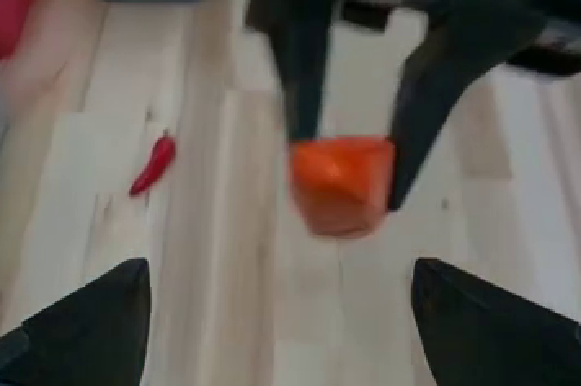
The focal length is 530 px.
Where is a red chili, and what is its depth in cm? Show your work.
Location: (165, 149)
Endpoints: (142, 192), (172, 136)
Apparent size = sqrt((172 - 142)**2 + (192 - 136)**2) = 64 px
Actual size ~ 4.8 cm
Distance from the camera = focal length * actual size / apparent size = 530 * 4.8 / 64 = 39.8 cm
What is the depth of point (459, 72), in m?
0.179
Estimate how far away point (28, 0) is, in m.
0.470
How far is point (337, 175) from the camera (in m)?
0.140
